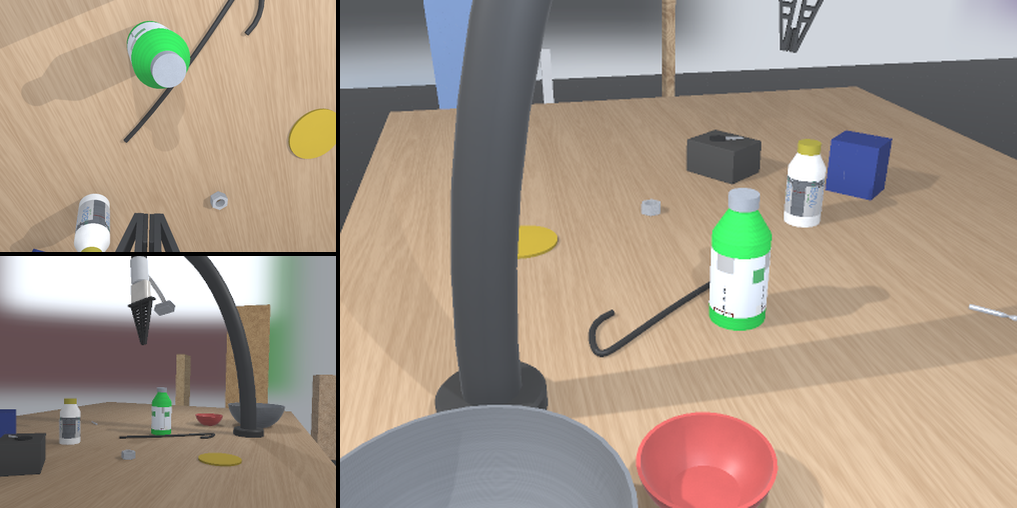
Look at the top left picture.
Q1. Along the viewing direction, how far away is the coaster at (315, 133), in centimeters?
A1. Its depth is about 47.6 centimeters.

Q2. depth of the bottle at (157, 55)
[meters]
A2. I'd say 0.250 meters.

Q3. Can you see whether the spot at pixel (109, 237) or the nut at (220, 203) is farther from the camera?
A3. The nut at (220, 203), by depth.

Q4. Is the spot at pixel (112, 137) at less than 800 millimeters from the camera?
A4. yes

